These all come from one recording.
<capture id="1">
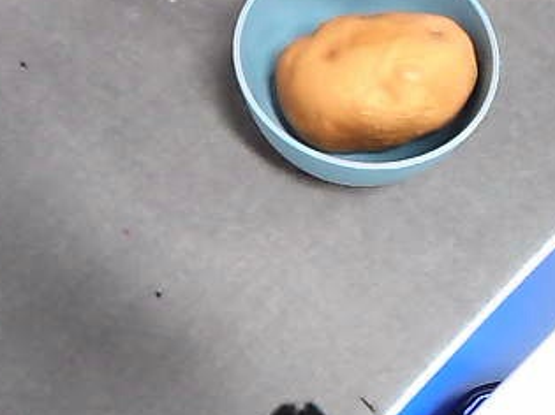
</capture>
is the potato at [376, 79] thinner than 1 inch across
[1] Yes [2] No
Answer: [2] No
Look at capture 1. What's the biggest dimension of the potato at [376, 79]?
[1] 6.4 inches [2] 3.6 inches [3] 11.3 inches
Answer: [2] 3.6 inches
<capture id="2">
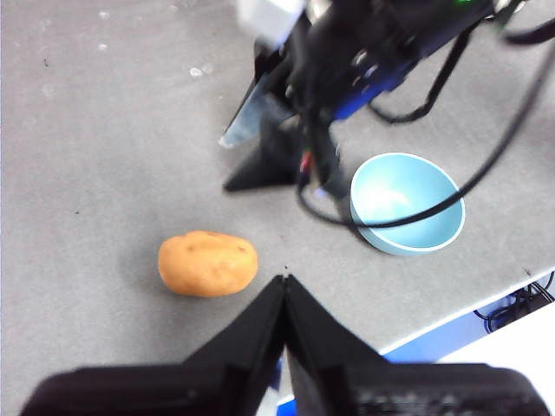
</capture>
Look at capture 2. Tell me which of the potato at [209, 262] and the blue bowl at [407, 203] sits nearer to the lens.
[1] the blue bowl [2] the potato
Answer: [2] the potato
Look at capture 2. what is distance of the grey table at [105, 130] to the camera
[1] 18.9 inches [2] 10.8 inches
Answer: [1] 18.9 inches
